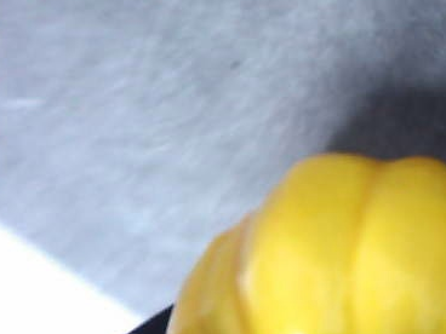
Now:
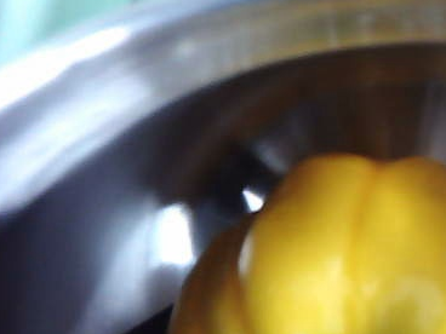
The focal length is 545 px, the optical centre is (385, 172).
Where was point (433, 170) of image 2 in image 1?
moved
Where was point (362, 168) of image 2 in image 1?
moved
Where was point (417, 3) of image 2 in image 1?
out of view
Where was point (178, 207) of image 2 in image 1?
out of view
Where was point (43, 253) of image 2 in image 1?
out of view
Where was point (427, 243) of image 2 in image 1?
moved
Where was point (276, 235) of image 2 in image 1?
moved
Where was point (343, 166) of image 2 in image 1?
moved
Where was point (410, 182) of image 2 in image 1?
moved
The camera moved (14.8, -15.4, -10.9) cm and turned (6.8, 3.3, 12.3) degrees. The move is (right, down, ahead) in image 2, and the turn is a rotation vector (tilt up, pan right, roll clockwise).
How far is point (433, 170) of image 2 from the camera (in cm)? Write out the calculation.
In image 1: it moved, so can't triangulate
Depth by eye ≈ 9.1 cm
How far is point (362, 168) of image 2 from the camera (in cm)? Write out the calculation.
In image 1: it moved, so can't triangulate
Depth by eye ≈ 9.0 cm
